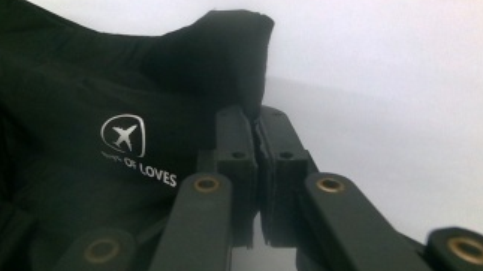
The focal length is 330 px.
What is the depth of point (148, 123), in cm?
15.4
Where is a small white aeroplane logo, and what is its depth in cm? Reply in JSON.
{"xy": [123, 128], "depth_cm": 15.9}
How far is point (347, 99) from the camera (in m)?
0.201
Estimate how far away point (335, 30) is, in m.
0.249
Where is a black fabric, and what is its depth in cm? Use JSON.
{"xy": [32, 90], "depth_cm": 18.4}
